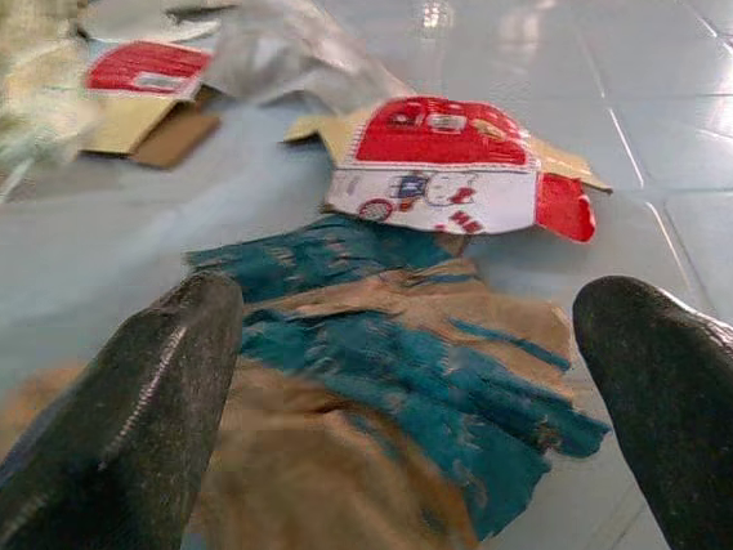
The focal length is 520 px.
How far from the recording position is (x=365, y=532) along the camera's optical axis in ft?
0.39

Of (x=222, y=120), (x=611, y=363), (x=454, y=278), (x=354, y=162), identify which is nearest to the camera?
(x=611, y=363)

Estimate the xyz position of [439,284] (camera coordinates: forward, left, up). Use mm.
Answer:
(193, -27, -3)

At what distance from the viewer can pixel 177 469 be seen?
69 millimetres

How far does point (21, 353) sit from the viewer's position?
0.626 ft

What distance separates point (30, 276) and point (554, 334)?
0.21m

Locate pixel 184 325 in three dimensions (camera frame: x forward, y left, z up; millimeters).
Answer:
(74, 26, -7)

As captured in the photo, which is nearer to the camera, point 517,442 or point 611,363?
point 611,363

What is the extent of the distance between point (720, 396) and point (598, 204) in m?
0.21

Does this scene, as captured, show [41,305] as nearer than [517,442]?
No

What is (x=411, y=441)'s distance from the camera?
0.13 m

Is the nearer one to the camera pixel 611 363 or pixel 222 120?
pixel 611 363

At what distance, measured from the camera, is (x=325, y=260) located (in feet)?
0.66

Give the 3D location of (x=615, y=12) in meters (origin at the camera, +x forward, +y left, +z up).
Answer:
(0.507, -0.246, 0.260)

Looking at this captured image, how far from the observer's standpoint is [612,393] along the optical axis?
8.9cm

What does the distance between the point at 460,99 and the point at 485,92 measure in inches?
0.93

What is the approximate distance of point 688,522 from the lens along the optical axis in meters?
0.07

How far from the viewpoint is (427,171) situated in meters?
0.23

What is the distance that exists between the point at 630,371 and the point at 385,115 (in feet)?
0.71

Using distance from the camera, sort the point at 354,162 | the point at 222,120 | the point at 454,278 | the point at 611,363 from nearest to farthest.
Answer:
the point at 611,363
the point at 454,278
the point at 354,162
the point at 222,120

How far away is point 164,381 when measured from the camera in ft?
0.22

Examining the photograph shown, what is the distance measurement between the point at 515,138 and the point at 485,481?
0.621 ft

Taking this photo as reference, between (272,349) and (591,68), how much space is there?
0.36 meters
